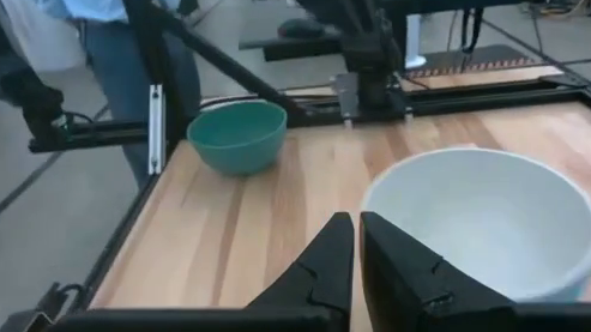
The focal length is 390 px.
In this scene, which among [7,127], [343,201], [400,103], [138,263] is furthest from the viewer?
[7,127]

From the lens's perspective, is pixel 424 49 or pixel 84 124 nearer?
pixel 84 124

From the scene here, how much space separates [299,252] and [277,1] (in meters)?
1.124

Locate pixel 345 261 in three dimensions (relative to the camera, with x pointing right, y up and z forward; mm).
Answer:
(10, -18, 74)

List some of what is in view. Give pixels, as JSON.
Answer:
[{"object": "single teal-green bowl", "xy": [239, 137]}, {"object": "person", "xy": [112, 14]}]

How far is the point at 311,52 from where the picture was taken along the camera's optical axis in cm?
97.5

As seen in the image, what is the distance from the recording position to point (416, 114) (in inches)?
26.81

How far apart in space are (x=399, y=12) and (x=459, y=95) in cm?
34.0

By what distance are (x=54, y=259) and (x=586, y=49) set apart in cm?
389.5

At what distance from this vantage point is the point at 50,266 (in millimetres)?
1729

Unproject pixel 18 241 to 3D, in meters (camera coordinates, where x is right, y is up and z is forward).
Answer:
(-1.304, -0.356, 1.899)

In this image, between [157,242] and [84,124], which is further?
[84,124]

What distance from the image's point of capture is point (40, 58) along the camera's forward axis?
11.947 feet

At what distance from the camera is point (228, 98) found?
797 millimetres

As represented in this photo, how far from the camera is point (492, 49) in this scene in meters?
3.254

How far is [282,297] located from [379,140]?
1.935ft

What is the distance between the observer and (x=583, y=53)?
115.94 inches

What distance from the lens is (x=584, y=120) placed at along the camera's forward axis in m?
0.604
